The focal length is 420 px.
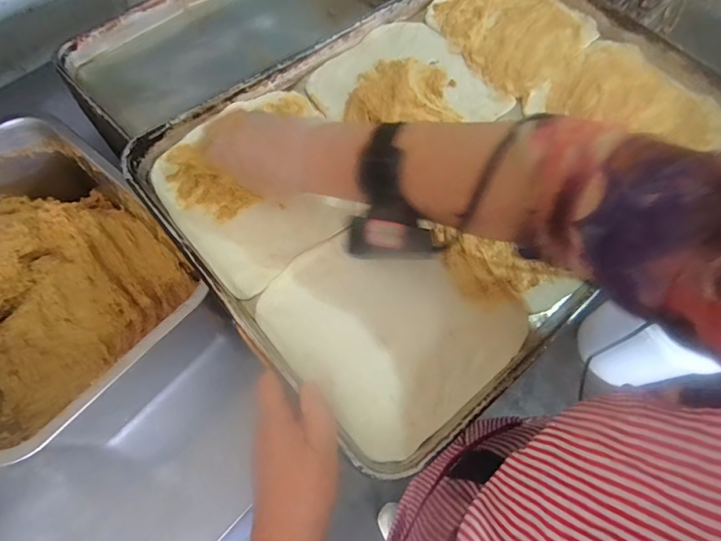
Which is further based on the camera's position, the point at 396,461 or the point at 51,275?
the point at 51,275

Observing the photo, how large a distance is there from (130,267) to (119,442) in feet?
0.683

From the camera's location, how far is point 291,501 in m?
0.271

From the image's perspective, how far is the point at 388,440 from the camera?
32.7 centimetres

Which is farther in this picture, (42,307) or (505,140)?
(42,307)

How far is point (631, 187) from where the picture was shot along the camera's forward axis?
229mm

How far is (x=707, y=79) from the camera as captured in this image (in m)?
0.516

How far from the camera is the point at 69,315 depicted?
50.5 cm

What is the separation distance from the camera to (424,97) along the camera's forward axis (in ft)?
1.607

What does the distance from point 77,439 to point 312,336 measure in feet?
1.038

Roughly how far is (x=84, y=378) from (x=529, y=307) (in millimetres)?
488

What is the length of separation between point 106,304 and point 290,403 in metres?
0.327

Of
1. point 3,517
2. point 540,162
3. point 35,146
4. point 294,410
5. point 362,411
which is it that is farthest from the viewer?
point 35,146

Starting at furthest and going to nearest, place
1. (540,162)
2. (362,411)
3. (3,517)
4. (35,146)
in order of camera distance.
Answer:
1. (35,146)
2. (3,517)
3. (362,411)
4. (540,162)

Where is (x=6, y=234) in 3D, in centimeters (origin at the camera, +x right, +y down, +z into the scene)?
(-40.3, -4.0, 48.4)

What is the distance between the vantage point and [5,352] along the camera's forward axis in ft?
1.531

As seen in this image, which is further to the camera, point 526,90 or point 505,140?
point 526,90

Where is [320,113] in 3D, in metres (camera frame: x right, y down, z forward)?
(-0.045, -0.174, 0.479)

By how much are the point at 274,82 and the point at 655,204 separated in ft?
1.331

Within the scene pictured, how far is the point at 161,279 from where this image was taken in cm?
53.6

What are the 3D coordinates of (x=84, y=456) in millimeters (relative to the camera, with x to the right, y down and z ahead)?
(-316, 214, 478)

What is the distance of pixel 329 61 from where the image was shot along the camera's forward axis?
513 millimetres

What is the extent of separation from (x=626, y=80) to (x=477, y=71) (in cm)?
18.2
